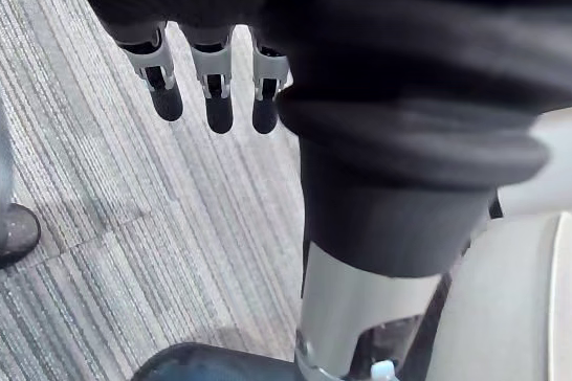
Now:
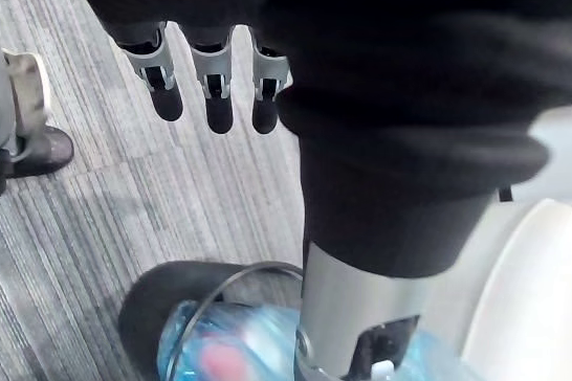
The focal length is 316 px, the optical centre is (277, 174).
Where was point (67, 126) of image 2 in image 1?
[29, 196]
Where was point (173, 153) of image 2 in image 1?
[168, 209]
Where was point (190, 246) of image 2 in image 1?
[199, 325]
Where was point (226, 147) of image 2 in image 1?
[228, 191]
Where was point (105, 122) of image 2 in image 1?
[79, 183]
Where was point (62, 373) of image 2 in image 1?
out of view
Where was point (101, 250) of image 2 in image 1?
[87, 357]
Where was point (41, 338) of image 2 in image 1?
out of view
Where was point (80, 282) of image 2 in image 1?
out of view
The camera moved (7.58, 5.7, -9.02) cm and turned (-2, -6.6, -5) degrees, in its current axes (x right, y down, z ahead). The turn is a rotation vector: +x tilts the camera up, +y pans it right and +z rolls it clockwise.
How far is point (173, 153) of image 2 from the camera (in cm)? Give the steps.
Match in image 1: (168, 209)
Lens distortion: small
With the camera's turn undone = (168, 209) rotated by (2, 6.6, 5) degrees = (206, 189)
Shift in y = 189 − 153 = 36 px
Pixels from centre = 189 − 174 = 15 px
Depth = (focal length × move down − pixels from centre × move ahead) / shift = (316 × 5.7 − 15 × (-9.02)) / 36 = (1801.2 − (-135.3)) / 36 = 1936.5 / 36 = 53.8 cm
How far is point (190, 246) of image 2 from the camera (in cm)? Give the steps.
Match in image 1: (199, 325)
Lens distortion: small
With the camera's turn undone = (199, 325) rotated by (2, 6.6, 5) degrees = (226, 303)
Shift in y = 303 − 246 = 57 px
Pixels from centre = 303 − 174 = 129 px
Depth = (focal length × move down − pixels from centre × move ahead) / shift = (316 × 5.7 − 129 × (-9.02)) / 57 = (1801.2 − (-1163.58)) / 57 = 2964.78 / 57 = 52.0 cm
